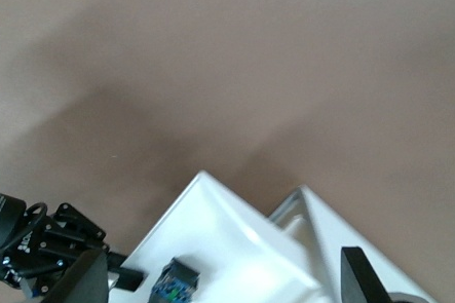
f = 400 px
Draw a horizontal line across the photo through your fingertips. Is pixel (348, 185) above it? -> yes
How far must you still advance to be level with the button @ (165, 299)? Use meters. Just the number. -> 0.216
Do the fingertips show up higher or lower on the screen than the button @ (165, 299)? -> higher
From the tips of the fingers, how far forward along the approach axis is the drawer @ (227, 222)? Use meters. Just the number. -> 0.235
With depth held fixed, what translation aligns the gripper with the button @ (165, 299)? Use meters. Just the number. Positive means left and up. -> (0.071, -0.155)
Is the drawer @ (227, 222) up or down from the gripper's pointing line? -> down
